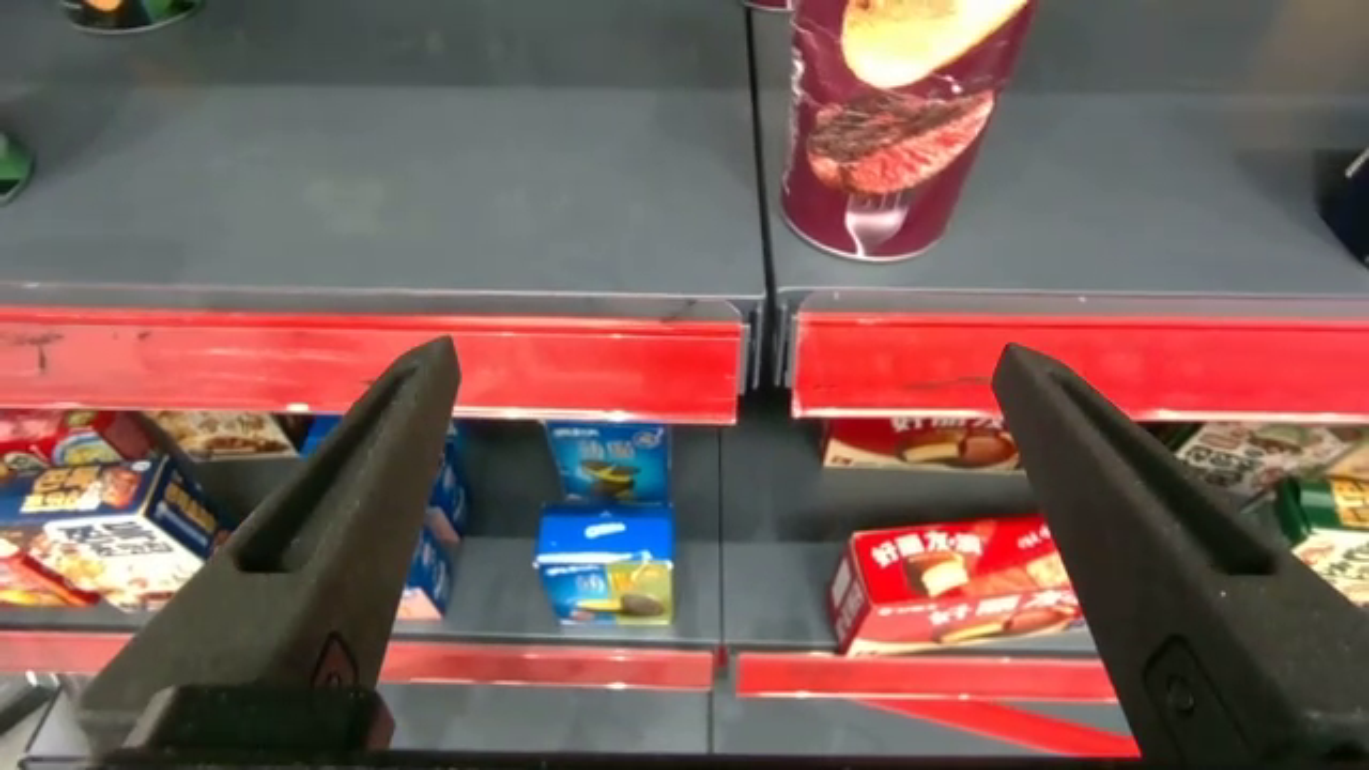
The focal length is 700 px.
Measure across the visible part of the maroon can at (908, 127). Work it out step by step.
Actual size ≈ 6.2 cm
Opposite edges: (790, 120), (982, 132)
Size in pixels = √((982 − 790)² + (132 − 120)²) = 192 px
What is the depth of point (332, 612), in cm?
7.6
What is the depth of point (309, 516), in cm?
8.3
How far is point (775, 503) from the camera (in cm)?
64.9
